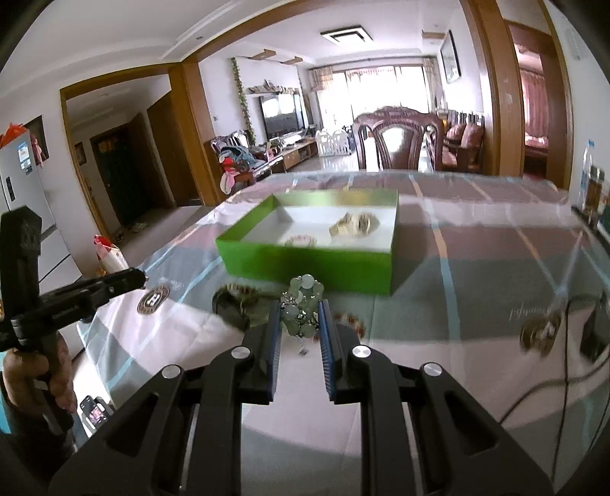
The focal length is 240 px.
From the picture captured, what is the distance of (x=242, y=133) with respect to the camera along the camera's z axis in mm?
3577

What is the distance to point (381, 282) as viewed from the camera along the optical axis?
0.921 ft

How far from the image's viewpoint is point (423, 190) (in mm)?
563

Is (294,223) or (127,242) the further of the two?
(127,242)

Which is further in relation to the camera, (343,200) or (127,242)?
(127,242)

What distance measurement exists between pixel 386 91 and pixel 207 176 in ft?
15.210

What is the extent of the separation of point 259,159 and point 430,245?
3.476 m

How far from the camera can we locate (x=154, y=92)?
2725 millimetres

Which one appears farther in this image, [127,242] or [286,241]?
[127,242]

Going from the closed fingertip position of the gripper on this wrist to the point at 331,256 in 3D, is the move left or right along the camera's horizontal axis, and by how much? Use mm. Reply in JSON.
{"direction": "right", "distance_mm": 36}

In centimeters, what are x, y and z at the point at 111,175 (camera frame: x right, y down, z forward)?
(-363.4, -138.2, 321.5)

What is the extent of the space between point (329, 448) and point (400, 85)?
6.308 m

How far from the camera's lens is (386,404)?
4.9 cm

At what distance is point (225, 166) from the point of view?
9.883 feet

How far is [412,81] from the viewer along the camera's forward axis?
13.549 feet

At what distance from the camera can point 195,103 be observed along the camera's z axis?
102.26 inches

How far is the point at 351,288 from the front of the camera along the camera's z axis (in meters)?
0.307

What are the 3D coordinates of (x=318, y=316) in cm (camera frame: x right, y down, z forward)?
(0.9, 3.5, 11.7)

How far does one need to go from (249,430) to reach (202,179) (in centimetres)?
354.5

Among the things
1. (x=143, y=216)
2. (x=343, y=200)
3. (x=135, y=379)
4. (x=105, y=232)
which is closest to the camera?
(x=135, y=379)

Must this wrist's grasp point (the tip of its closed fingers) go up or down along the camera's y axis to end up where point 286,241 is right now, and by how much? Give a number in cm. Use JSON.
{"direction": "up", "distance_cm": 5.0}

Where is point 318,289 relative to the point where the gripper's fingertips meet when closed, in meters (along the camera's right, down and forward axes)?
(0.009, -0.012, 0.010)

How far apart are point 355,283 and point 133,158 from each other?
5108mm

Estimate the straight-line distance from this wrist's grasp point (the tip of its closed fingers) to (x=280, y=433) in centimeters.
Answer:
14.4

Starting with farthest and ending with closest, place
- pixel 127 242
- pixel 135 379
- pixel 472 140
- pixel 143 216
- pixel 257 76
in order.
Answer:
1. pixel 143 216
2. pixel 257 76
3. pixel 127 242
4. pixel 472 140
5. pixel 135 379

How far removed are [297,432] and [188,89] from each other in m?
3.623

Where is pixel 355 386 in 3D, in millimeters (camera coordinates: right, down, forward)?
(17, 43, 63)
